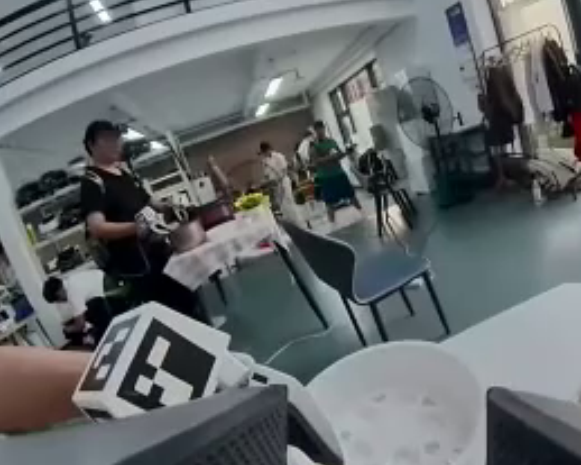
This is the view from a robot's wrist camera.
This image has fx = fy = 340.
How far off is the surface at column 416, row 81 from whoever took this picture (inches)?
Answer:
140.4 in.
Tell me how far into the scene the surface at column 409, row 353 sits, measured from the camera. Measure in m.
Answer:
0.366 m.
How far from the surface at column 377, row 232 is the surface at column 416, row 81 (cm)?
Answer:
189.0 cm.
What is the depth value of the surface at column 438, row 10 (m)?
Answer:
3.112 m.
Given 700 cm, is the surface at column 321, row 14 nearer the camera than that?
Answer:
Yes.
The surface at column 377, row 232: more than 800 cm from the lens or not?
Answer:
No.
